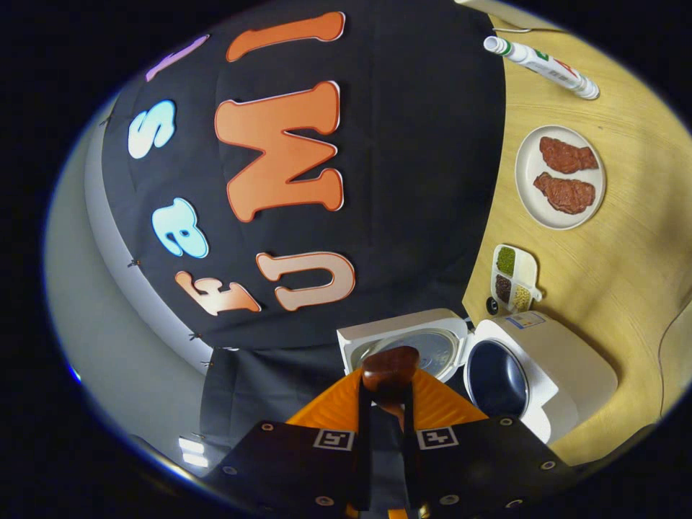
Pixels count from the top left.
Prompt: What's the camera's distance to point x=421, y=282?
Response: Point x=421, y=282 has a depth from the camera of 77.2 centimeters.

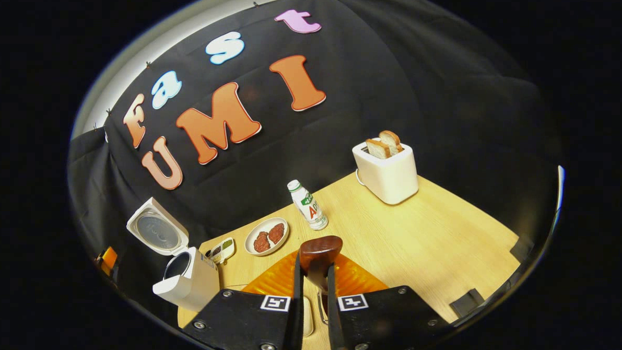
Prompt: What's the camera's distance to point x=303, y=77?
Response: Point x=303, y=77 has a depth from the camera of 60.3 centimeters.

